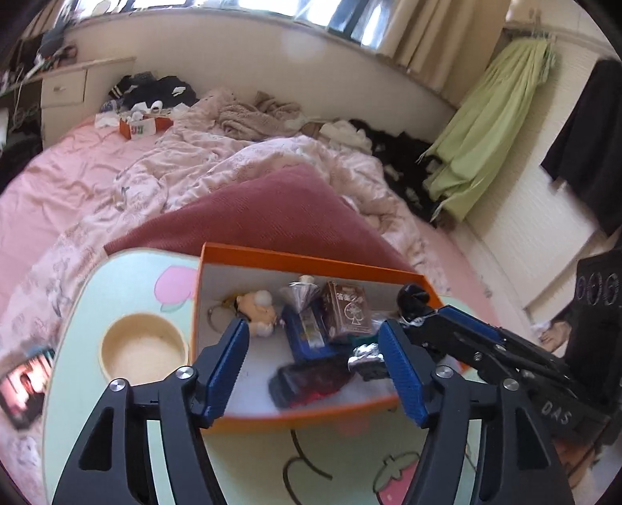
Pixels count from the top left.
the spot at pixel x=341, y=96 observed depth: 43.5 inches.
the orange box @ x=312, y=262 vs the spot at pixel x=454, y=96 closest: The orange box @ x=312, y=262.
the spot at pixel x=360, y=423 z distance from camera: 6.6 inches.
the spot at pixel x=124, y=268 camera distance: 7.7 inches.
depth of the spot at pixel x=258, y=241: 10.7 inches.
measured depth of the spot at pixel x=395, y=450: 6.0 inches.
